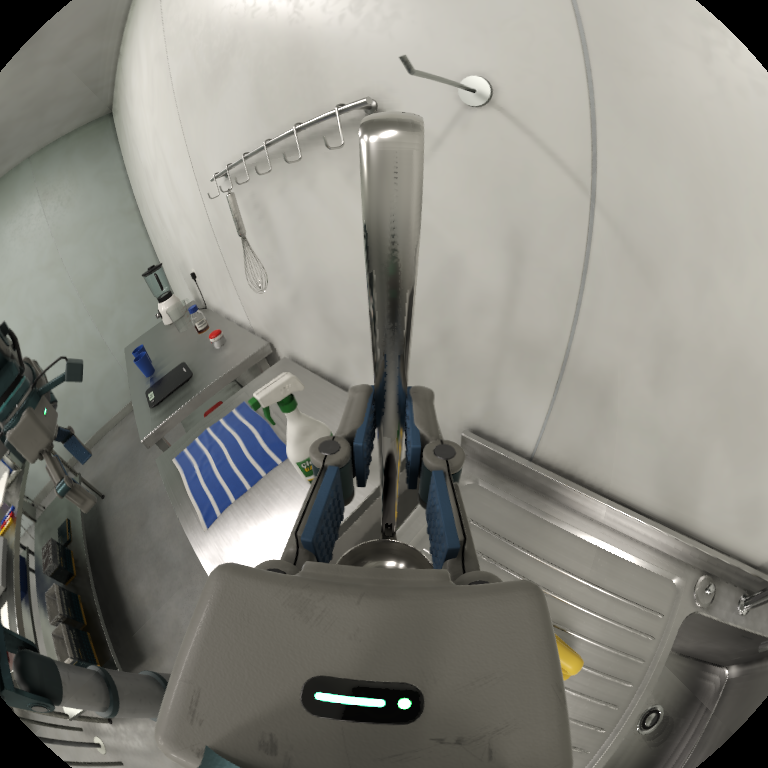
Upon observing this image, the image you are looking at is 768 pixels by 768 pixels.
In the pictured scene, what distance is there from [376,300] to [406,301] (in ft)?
0.035

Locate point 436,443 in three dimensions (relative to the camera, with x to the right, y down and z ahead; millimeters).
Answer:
(19, 21, 103)

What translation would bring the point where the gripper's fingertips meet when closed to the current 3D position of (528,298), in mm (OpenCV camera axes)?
(175, -124, 192)

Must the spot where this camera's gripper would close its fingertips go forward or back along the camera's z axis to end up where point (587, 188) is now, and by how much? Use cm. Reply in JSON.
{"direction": "forward", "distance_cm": 6.3}

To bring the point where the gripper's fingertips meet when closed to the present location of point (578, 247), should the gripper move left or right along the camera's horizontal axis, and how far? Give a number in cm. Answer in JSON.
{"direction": "right", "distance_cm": 20.2}

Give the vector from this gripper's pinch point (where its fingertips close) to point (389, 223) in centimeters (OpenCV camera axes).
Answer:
(-0.1, -7.0, -4.9)

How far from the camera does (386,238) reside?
0.293ft

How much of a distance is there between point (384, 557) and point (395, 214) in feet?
0.819

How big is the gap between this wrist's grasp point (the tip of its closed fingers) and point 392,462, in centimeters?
3.6

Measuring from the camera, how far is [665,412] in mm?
258

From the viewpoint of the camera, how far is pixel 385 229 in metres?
0.088

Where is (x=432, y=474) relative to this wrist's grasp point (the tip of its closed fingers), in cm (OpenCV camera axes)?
(1.3, 1.1, -4.2)

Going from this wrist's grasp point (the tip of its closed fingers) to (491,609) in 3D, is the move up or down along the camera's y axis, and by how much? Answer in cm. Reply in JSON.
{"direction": "down", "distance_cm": 2.3}

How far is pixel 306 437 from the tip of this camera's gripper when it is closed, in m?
0.440

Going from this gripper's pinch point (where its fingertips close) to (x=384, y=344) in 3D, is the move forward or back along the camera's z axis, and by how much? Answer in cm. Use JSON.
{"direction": "back", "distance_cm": 2.0}

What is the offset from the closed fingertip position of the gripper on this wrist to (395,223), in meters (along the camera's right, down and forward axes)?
(0.001, -0.070, -0.049)

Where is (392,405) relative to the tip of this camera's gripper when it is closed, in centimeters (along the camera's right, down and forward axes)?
(0.1, -0.9, -0.1)

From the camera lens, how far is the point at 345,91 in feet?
0.892

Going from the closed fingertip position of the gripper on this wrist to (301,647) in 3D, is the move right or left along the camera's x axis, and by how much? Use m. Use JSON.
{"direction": "left", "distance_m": 0.017}

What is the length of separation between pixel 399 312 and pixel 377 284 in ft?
0.043
